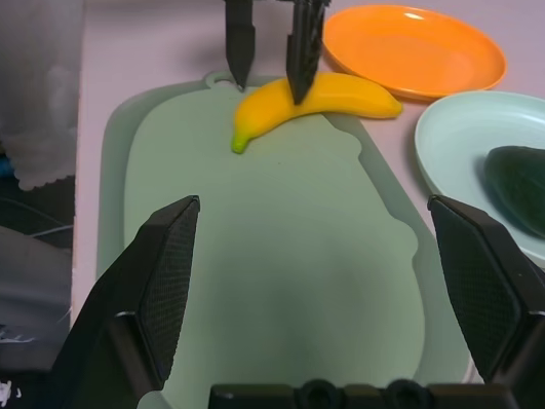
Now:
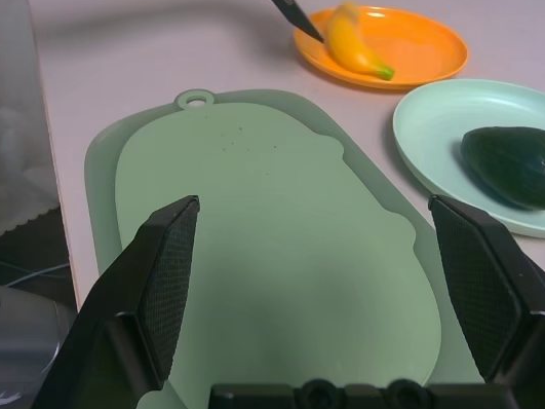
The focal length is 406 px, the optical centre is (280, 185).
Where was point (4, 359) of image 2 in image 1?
[24, 302]
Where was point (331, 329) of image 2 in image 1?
[309, 329]
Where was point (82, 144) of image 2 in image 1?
[107, 111]
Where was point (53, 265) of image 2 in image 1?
hidden
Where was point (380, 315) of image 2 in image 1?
[362, 324]
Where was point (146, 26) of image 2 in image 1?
[190, 2]
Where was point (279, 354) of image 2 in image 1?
[253, 344]
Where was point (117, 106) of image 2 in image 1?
[146, 78]
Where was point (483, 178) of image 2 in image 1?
[501, 199]
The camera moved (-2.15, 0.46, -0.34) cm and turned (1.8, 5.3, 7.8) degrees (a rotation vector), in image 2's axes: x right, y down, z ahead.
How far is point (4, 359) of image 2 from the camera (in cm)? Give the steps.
In image 1: (24, 302)
Lens distortion: small
Corrected for the turn = (24, 302) rotated by (-1.8, -5.3, -7.8) degrees = (-14, 363)
Disparity in x = -14 - 4 = -18 px
Pixels from centre = -14 - 280 = -294 px
Depth = (focal length * move right - pixels from centre * move ahead) / disparity = (406 * (-2.15) - (-294) * (-0.34)) / (-18) = (-872.9 - 99.96) / (-18) = -972.86 / (-18) = 54.0 cm
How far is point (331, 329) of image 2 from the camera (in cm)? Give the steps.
In image 1: (309, 329)
Lens distortion: small
Corrected for the turn = (309, 329) rotated by (-1.8, -5.3, -7.8) degrees = (292, 340)
Disparity in x = 292 - 331 = -39 px
Pixels from centre = 292 - 280 = 12 px
Depth = (focal length * move right - pixels from centre * move ahead) / disparity = (406 * (-2.15) - 12 * (-0.34)) / (-39) = (-872.9 - (-4.08)) / (-39) = -868.82 / (-39) = 22.3 cm
